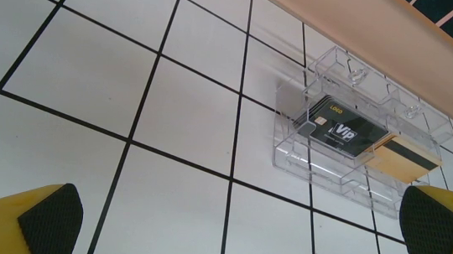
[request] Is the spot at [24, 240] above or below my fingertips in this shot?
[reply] below
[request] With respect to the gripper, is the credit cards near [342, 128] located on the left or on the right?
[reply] right
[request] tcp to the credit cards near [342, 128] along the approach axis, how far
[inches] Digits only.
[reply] 8.7
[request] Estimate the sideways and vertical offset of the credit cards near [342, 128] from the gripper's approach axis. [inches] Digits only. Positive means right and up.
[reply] 4.3, -5.1
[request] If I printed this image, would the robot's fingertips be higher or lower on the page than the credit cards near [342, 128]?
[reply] lower
